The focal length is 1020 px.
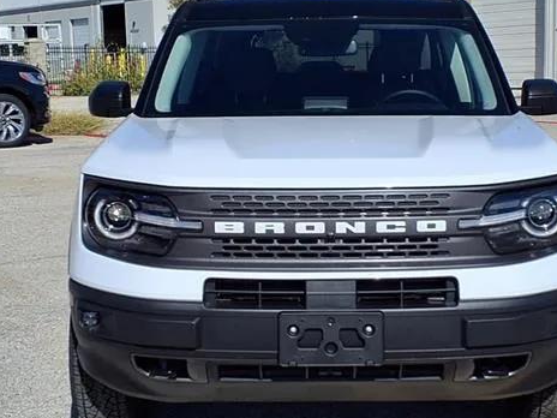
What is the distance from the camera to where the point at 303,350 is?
10.9 ft

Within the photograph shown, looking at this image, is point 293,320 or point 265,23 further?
point 265,23

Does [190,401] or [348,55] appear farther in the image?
[348,55]

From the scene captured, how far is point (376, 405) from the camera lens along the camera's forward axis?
443 cm

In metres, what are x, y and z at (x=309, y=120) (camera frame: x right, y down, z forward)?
(0.13, -0.37, 4.31)

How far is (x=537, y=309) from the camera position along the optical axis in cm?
337

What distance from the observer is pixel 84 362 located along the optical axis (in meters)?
3.68

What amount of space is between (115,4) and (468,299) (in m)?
45.1

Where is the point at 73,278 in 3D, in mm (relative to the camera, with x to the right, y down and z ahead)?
(-721, 244, 3616)

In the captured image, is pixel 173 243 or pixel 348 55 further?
pixel 348 55

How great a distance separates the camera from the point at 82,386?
3.95 metres

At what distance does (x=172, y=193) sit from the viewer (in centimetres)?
345

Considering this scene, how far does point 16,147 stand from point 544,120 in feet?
30.1

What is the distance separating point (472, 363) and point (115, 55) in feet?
92.5

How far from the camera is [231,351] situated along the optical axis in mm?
3372

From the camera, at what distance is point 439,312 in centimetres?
332

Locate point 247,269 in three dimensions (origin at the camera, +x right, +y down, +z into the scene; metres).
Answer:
(-0.10, 0.20, 3.37)

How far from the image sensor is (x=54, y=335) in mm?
5575

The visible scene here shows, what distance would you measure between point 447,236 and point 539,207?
360 millimetres

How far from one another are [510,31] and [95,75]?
38.0ft

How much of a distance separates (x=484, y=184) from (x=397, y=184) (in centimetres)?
30
